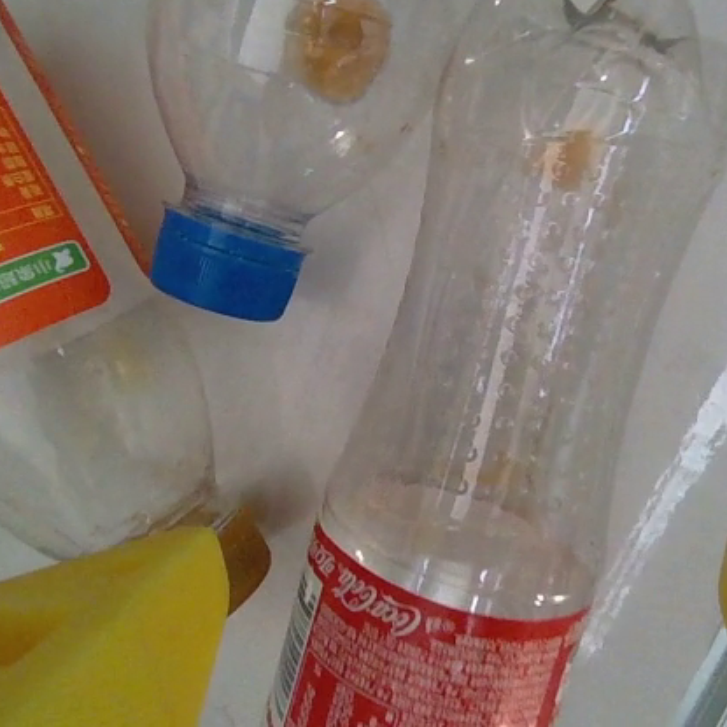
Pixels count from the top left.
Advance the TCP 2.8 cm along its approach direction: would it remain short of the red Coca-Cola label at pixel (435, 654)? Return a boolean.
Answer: False
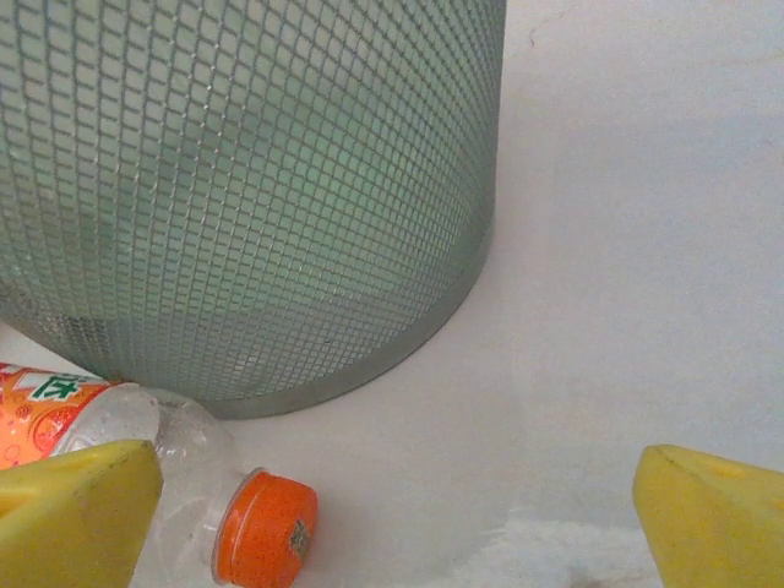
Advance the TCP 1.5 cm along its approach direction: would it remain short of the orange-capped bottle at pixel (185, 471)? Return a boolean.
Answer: True
